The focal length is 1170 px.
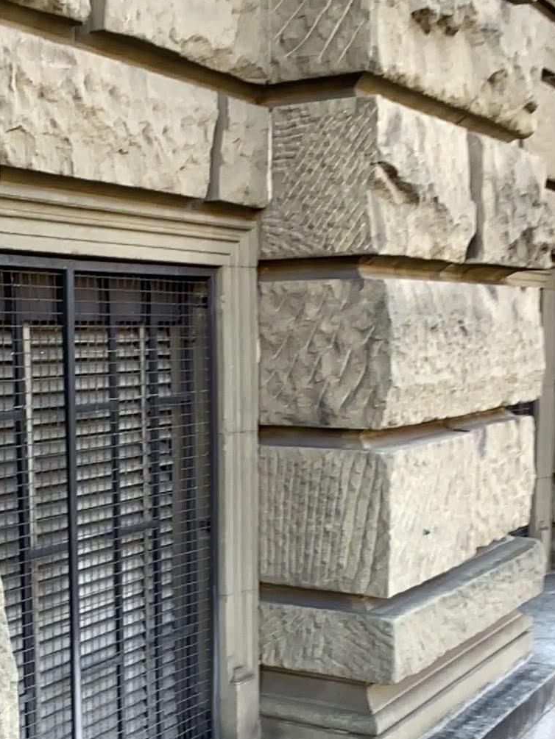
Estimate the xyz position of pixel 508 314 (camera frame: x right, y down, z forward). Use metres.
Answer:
(0.80, -0.19, 4.14)

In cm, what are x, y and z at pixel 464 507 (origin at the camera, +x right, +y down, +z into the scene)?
(64, 47, 401)

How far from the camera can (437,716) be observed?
3772 millimetres

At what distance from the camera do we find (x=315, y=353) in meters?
3.54

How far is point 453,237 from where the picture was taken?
3861 millimetres

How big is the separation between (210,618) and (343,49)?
1.76 m

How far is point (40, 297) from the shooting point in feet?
9.38

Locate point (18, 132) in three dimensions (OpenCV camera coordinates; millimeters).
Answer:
(-548, -499, 2494)

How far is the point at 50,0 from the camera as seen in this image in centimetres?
260

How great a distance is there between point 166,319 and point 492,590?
1.65 meters

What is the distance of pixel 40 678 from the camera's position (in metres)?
2.90

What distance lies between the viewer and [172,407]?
3.44 m

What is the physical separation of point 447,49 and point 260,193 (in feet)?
2.79

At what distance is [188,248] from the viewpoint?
3302 millimetres

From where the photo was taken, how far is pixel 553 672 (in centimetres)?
451

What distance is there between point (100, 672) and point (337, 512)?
87 centimetres
